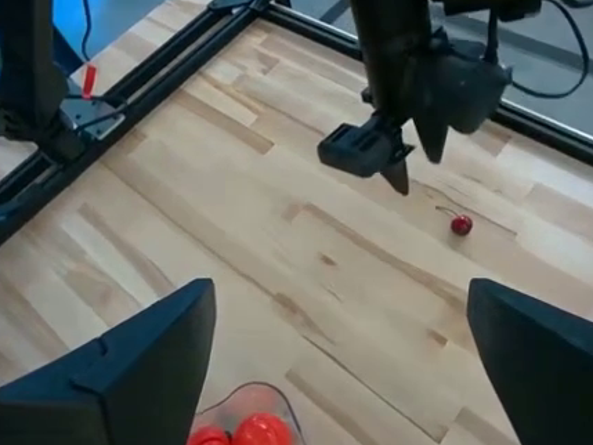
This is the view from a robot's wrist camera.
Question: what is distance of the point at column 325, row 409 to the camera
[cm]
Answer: That's 44.0 cm.

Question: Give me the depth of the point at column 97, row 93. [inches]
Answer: 28.2 in from the camera.

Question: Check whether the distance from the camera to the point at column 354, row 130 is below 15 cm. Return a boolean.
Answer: False

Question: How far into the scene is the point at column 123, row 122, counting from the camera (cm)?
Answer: It's roughly 66.1 cm from the lens.

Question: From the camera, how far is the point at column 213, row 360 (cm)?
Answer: I'd estimate 48.4 cm.

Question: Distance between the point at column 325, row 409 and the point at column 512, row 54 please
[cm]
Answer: approx 186.6 cm

